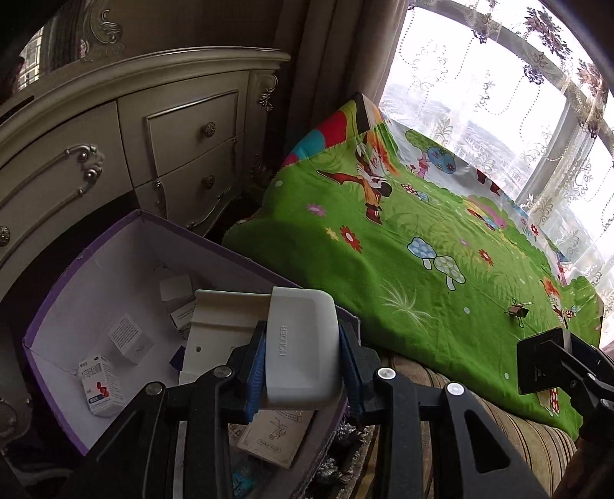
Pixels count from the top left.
So how far away from us is the cream dresser seen at [114, 153] in this picture, in cm? Just the number.
21.8

Estimate depth: the white plastic holder seen at [299, 345]. Measure in cm. Just the number.
9.9

Need the farther of pixel [482, 377] and the cartoon green sheet seen at [422, 245] from the camera.
cartoon green sheet seen at [422, 245]

Nearer to camera: pixel [163, 240], or pixel [303, 275]?
pixel [303, 275]

